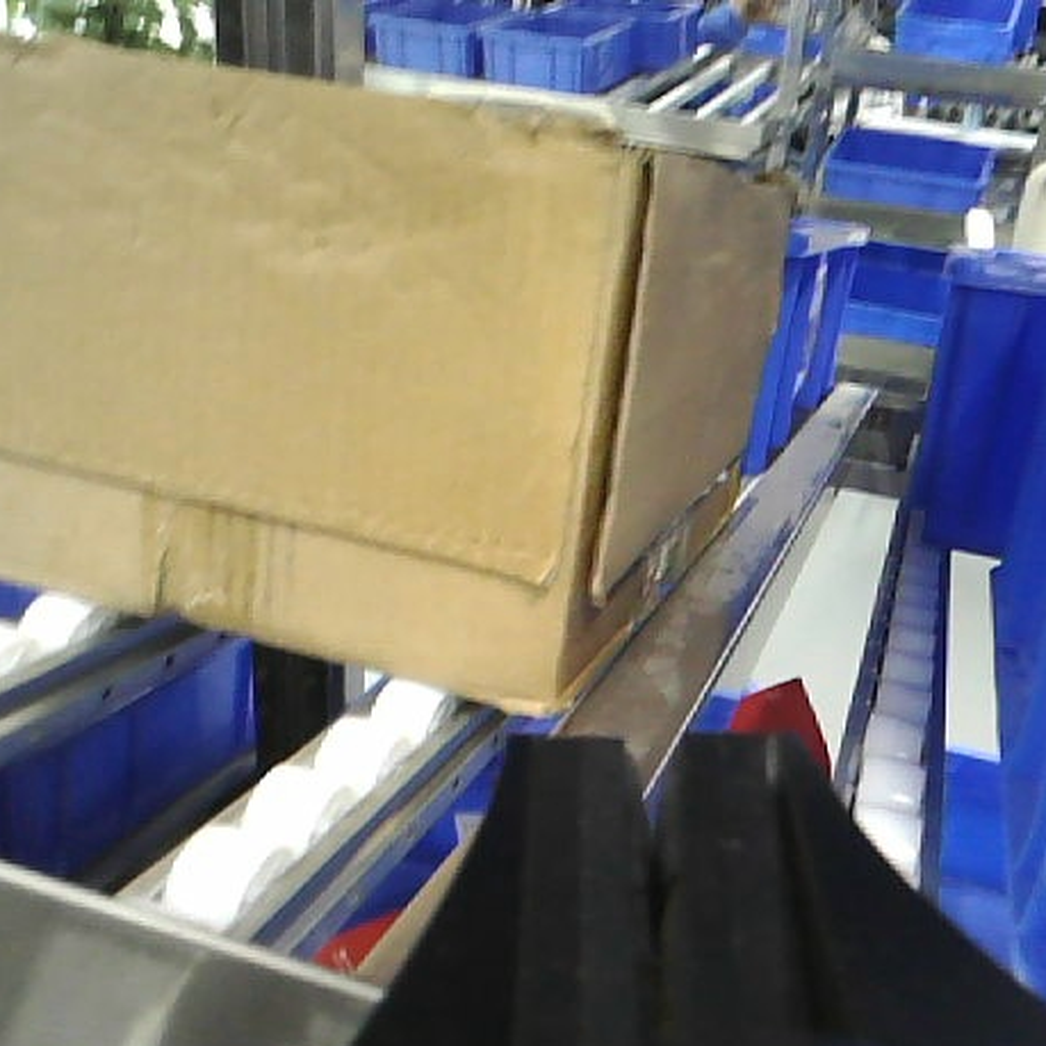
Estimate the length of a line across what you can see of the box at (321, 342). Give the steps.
Physical size ~ 19.4 cm
Edge pixels: (274, 642), (361, 92)
Size in pixels = sqrt((361 - 274)**2 + (642 - 92)**2) = 557 px
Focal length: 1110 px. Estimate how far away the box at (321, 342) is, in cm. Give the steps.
Depth = focal length * physical size / size in pixels = 1110 * 19.4 / 557 = 38.7 cm
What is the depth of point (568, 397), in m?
0.348
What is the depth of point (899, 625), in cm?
59.2
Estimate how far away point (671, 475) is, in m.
0.446
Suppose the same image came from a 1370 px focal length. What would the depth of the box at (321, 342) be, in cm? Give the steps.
Depth = focal length * physical size / size in pixels = 1370 * 19.4 / 557 = 47.7 cm
